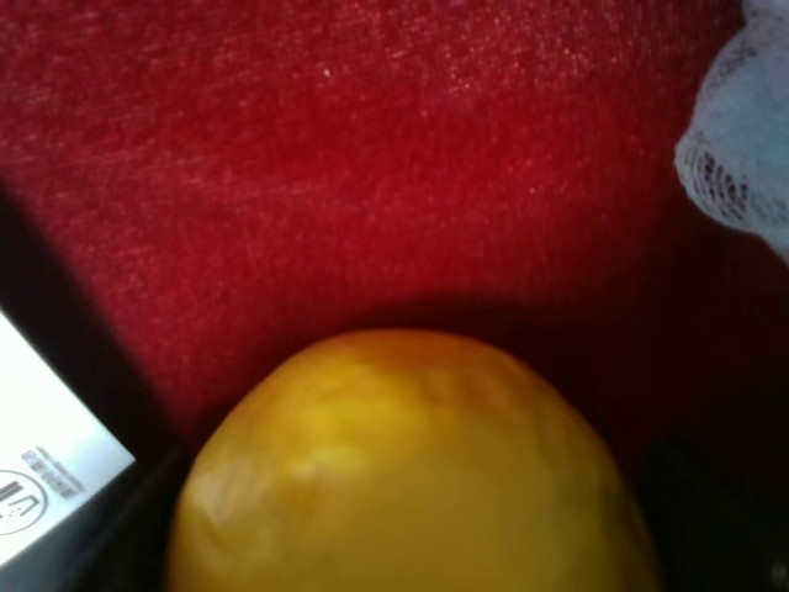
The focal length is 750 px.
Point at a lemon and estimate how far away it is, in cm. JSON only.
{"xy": [407, 469], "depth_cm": 8.2}
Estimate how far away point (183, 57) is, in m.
0.10
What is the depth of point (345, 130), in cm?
10.5
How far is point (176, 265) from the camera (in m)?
0.11
